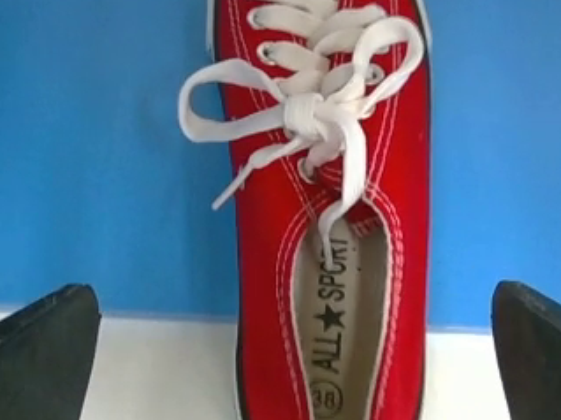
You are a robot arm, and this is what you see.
depth of the shoe located at x=322, y=195
In centimeters, please. Round it. Answer in a sentence.
It's roughly 21 cm from the lens.

Please report how much more distance separates the camera from the point at x=324, y=294 than from the point at x=531, y=355. In centimeters, please. Round it. Tell me briefly.
Just about 8 cm.

Looking at this photo, what's the depth of the point at x=319, y=359 in centimeters? Round it. Tell me briefly.
19 cm.

Say the depth of the point at x=174, y=62. In centimeters, please. Round it. Tell me briefly.
Estimated at 30 cm.

Depth to the point at x=248, y=304, please. In centimeters, please. Round it. Answer in a sentence.
It's roughly 21 cm from the lens.

What's the range from the camera to the point at x=370, y=94 in centimeters? Round it. Tell me briefly.
About 22 cm.

How much distance separates the camera from the point at x=259, y=317 in centimeters? Round it. Tell me briefly.
Maybe 20 cm.

